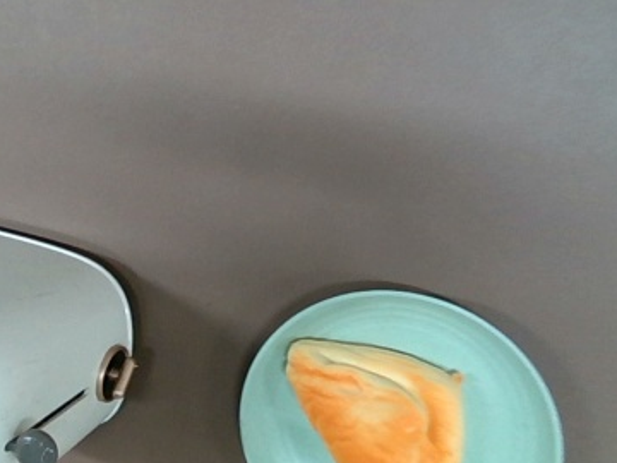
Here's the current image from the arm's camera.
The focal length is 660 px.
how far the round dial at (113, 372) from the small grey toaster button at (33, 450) 10.5 cm.
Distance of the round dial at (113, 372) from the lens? 43.2 cm.
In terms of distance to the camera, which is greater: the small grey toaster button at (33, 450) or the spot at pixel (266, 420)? The spot at pixel (266, 420).
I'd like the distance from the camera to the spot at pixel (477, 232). 40.3 cm.
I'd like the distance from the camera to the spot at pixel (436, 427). 39.9 cm.
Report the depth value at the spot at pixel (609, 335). 39.7 cm.
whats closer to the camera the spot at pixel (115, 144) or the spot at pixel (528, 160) The spot at pixel (528, 160).
